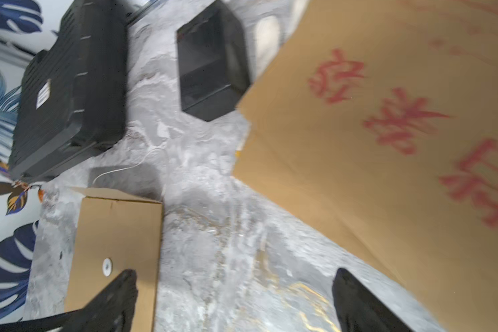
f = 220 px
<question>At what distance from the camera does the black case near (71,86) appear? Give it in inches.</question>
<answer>14.2 inches or so.</answer>
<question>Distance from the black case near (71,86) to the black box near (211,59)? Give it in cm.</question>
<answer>About 27.3 centimetres, straight-line.</answer>
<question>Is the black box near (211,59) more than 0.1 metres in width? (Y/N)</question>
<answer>N</answer>
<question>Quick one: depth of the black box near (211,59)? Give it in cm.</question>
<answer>Roughly 23.3 centimetres from the viewpoint.</answer>
